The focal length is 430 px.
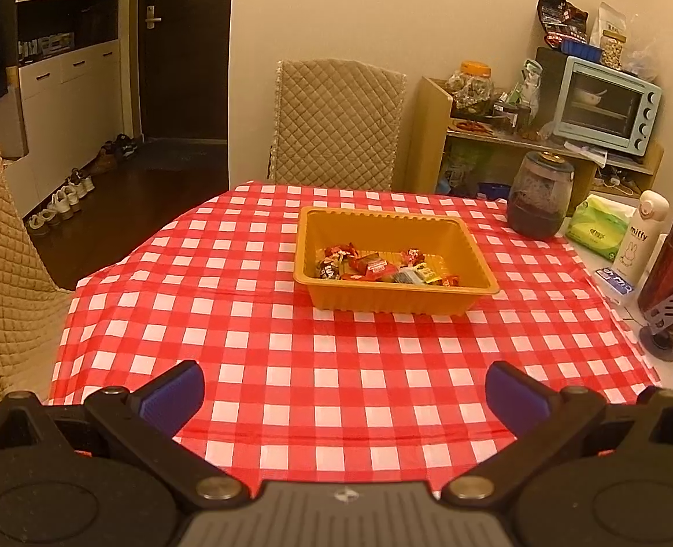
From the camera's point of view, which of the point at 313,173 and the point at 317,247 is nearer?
the point at 317,247

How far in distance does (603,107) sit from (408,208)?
1039 millimetres

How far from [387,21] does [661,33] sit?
1113mm

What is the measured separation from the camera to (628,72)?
121.2 centimetres

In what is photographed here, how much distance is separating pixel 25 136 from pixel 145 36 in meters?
1.45

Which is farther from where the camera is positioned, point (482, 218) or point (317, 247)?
point (482, 218)

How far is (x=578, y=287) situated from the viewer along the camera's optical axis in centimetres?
68.7

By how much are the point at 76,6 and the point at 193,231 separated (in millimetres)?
2653

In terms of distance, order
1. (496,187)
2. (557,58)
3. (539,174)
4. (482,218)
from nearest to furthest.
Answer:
(539,174)
(482,218)
(557,58)
(496,187)

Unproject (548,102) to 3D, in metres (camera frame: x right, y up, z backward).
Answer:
(0.761, 0.610, -1.331)

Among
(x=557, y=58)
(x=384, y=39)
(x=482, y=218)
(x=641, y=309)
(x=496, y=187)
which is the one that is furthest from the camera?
(x=496, y=187)

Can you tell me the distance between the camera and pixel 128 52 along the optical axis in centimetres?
268.5

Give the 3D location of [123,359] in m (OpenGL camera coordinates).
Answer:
(-0.264, -0.108, -0.484)

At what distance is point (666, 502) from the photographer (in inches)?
1.78

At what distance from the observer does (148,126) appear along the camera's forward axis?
3.17 meters

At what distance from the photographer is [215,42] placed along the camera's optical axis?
109.38 inches

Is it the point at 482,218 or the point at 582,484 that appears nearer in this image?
the point at 582,484

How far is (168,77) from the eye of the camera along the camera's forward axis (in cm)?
293.8

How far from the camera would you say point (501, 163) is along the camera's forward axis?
5.550 feet

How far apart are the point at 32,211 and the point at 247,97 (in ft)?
5.02

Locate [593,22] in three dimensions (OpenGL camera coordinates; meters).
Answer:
(1.061, 1.032, -1.326)

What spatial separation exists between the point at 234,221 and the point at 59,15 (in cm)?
252.3

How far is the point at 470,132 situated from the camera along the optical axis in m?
1.27
